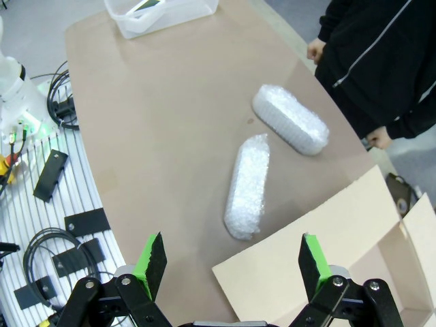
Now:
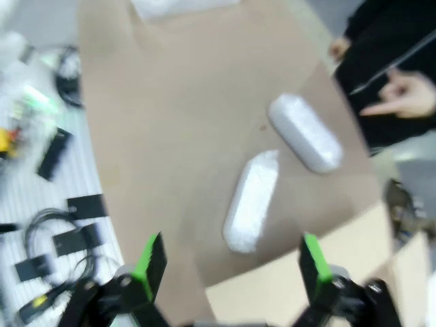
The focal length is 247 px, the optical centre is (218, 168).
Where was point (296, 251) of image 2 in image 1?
[301, 219]
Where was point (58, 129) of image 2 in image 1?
[52, 151]
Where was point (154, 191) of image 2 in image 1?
[151, 191]
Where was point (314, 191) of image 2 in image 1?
[309, 174]
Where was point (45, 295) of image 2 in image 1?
[48, 320]
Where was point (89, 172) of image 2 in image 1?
[85, 189]
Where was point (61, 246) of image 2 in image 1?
[61, 267]
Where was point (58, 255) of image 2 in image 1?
[58, 276]
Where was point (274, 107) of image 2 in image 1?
[257, 99]
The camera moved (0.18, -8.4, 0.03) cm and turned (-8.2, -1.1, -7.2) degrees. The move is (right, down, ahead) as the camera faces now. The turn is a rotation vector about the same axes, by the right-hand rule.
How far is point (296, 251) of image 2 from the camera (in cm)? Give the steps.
In image 1: (301, 219)
Lens distortion: too large to triangulate
Estimated depth ≈ 34.2 cm
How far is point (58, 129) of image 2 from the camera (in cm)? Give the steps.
In image 1: (52, 151)
Lens distortion: too large to triangulate
Estimated depth ≈ 59.4 cm
